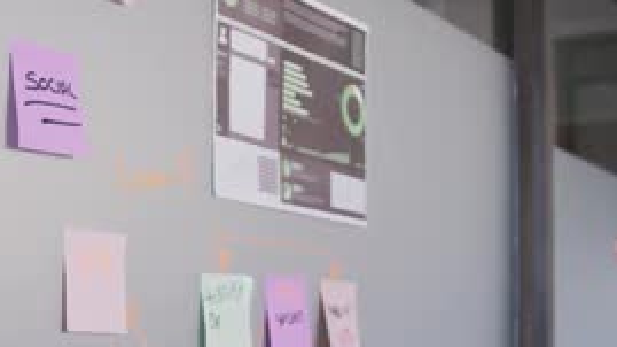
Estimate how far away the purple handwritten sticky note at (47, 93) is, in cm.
91.4
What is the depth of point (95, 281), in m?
0.962
